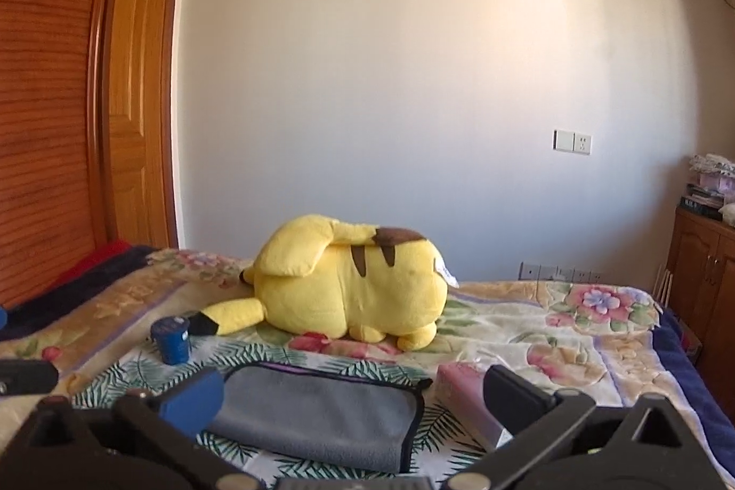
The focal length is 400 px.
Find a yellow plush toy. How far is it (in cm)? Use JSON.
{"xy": [328, 276], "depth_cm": 73.7}
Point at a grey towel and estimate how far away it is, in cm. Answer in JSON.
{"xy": [301, 414], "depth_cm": 50.4}
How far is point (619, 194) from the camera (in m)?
1.422
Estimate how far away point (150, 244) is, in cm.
179.7
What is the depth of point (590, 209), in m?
1.487
